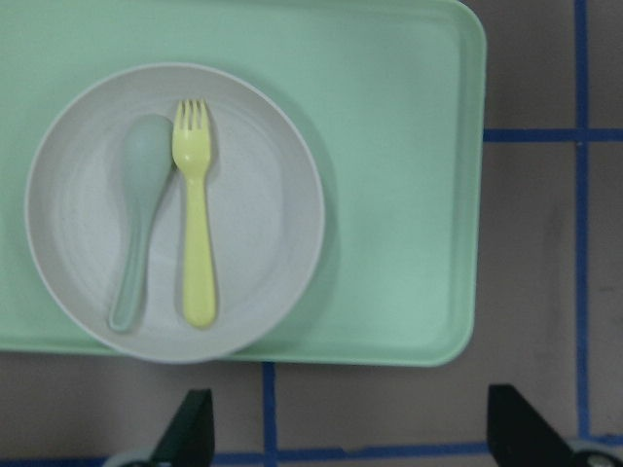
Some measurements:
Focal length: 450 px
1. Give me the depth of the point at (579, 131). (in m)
0.347 meters
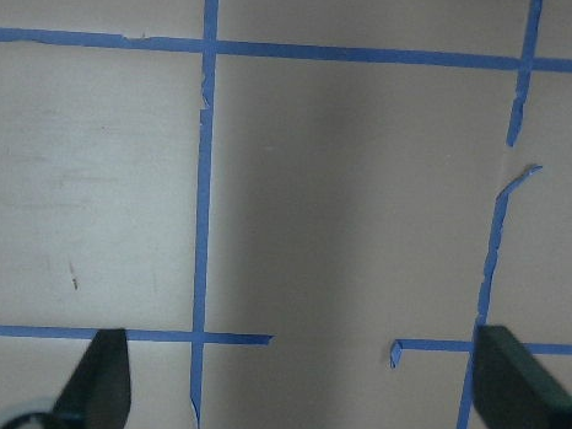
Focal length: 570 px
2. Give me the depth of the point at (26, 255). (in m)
0.450 meters
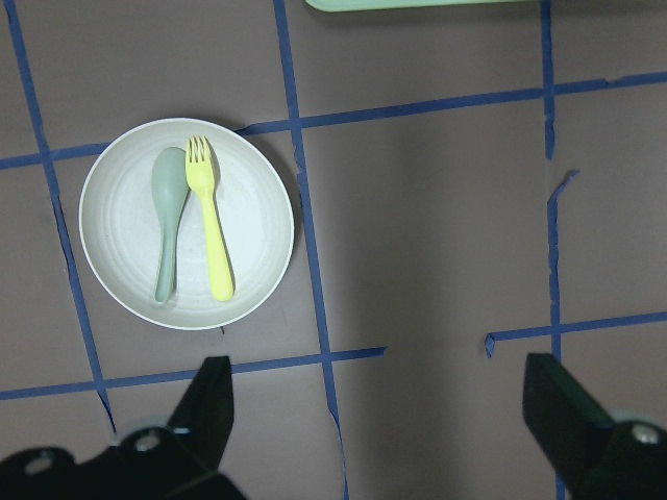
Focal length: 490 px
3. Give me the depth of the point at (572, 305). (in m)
0.496 meters
